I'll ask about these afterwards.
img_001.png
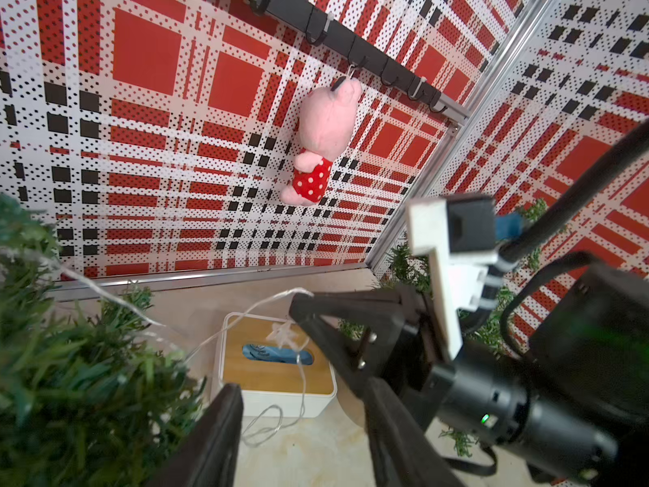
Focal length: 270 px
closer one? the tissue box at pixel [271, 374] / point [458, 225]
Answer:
point [458, 225]
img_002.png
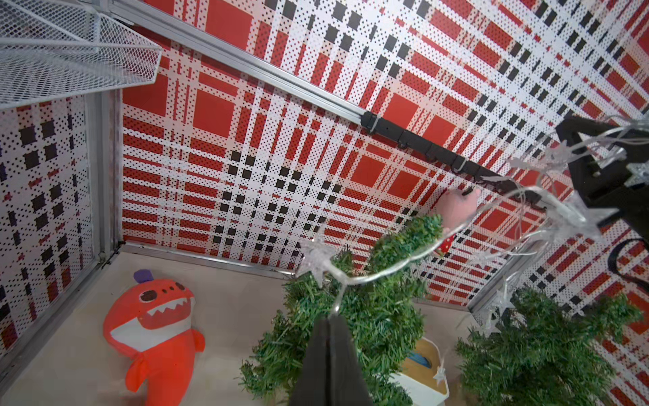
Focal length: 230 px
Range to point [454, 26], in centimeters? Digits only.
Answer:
43.9
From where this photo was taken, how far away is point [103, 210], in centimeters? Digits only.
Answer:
47.8
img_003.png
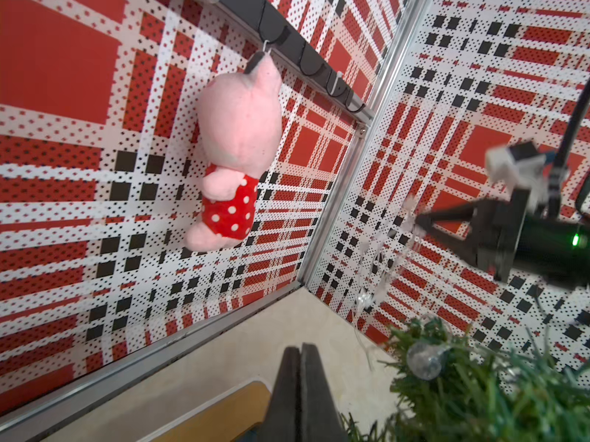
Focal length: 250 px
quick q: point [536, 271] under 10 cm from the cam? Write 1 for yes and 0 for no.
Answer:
0
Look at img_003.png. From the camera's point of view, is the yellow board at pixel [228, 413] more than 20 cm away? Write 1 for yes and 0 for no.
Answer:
1
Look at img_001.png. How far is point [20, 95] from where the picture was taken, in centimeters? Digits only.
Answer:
27.3
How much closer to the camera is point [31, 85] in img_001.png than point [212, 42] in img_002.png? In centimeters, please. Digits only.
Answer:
9.8
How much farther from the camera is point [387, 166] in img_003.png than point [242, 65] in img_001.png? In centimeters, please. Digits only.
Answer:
25.0
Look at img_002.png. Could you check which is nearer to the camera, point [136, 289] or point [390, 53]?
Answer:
point [136, 289]
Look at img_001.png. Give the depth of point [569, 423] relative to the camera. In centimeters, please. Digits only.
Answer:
16.9
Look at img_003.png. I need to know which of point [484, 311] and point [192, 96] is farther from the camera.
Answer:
point [484, 311]
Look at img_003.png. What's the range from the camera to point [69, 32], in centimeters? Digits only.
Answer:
19.0
